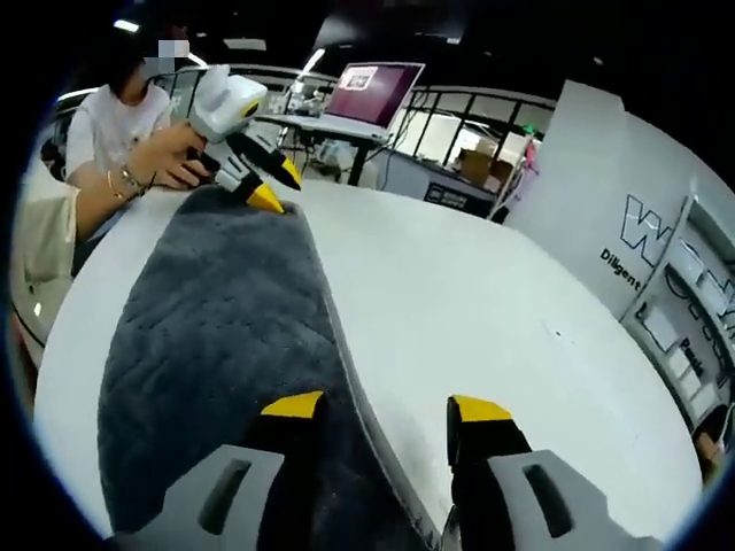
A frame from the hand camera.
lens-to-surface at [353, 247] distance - 36.4 centimetres.
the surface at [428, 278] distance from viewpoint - 34.4 centimetres.
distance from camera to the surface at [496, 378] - 20.9 centimetres.
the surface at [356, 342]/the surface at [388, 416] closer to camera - The surface at [388, 416].
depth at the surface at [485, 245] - 57.7 centimetres.
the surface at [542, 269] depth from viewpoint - 58.1 centimetres.
